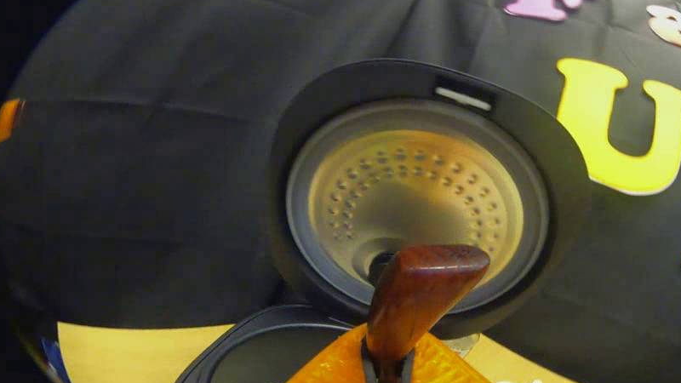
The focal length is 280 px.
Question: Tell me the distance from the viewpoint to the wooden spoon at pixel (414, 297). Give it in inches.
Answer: 3.0 inches

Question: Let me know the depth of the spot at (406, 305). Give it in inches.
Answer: 3.0 inches

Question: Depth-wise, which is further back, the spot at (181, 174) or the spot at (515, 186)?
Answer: The spot at (181, 174)

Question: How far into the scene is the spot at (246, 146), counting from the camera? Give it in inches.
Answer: 27.1 inches

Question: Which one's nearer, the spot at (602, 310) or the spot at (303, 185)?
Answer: The spot at (303, 185)

